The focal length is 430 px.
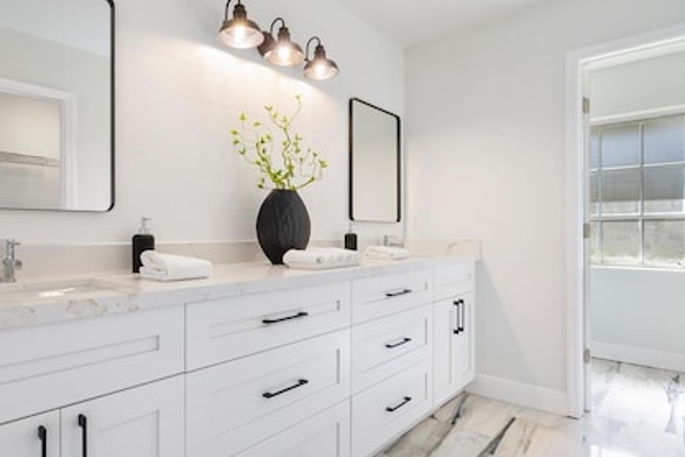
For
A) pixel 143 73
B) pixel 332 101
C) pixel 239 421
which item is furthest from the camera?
pixel 332 101

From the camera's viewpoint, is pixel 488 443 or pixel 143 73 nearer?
pixel 143 73

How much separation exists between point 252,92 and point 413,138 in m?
1.41

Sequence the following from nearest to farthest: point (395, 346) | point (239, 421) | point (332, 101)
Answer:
point (239, 421) < point (395, 346) < point (332, 101)

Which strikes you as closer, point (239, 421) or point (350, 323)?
point (239, 421)

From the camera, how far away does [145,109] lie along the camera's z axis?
159 centimetres

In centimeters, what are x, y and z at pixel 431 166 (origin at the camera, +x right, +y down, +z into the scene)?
(59, -41, 303)

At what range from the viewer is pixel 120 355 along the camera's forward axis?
0.97 metres

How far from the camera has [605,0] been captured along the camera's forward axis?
2501 mm

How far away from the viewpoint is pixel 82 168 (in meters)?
1.40

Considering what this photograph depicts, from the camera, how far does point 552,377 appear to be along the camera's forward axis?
259 centimetres

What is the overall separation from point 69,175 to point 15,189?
0.55 ft

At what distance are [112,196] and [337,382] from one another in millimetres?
1063

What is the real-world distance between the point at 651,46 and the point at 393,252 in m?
1.65

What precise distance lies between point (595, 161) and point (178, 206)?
3505 mm

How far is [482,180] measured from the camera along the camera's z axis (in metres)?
2.83

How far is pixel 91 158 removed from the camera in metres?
1.42

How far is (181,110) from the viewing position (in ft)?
5.64

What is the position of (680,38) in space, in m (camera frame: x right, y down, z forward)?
(1.63, -0.92, 2.31)

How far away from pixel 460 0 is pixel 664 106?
195cm

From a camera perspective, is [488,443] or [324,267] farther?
[488,443]

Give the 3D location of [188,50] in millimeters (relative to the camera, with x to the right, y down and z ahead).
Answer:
(-643, -732, 1749)

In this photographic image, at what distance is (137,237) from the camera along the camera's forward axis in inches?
58.4
